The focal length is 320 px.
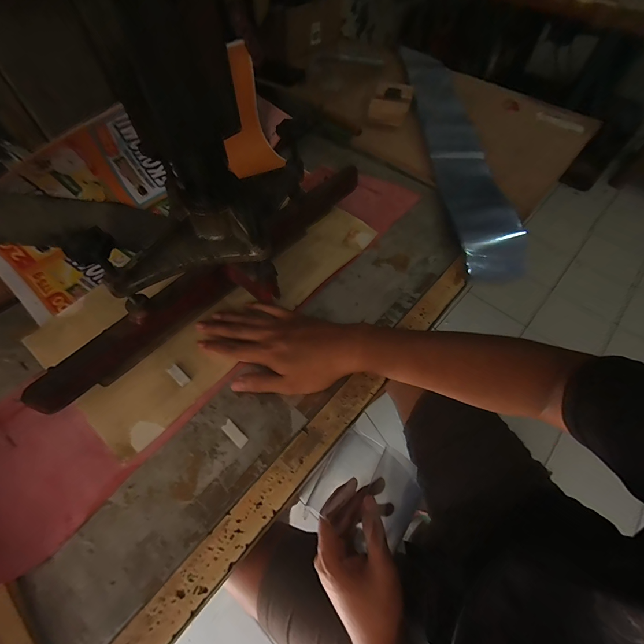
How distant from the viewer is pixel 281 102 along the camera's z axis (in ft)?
2.097

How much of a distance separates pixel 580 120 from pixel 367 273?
2.251ft

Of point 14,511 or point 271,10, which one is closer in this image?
point 14,511

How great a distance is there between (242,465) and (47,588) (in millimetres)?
179

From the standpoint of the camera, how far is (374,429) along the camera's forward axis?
3.353 feet

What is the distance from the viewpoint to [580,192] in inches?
86.44

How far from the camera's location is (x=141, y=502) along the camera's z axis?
1.020 feet

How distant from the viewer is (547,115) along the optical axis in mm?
734

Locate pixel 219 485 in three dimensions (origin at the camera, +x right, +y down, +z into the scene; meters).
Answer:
(-0.101, 0.162, 0.320)

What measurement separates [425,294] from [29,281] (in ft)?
1.825

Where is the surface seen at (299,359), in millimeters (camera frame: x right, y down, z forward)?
(-24, 40, 343)

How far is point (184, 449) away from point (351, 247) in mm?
349

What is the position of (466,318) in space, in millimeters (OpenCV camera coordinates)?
(716, -19, 1599)

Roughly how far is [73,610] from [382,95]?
0.905 meters

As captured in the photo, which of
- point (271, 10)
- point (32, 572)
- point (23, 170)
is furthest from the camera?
point (271, 10)

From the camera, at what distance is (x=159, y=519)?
302mm

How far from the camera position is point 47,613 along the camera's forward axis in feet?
0.866

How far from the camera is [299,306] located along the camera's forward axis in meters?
0.430

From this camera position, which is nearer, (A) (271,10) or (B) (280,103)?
(B) (280,103)

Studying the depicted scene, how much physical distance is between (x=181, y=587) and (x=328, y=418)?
0.195 meters

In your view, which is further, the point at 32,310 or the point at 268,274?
the point at 32,310

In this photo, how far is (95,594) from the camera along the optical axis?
0.896 ft

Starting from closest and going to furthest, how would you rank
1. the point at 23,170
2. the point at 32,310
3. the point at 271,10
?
the point at 23,170 → the point at 32,310 → the point at 271,10
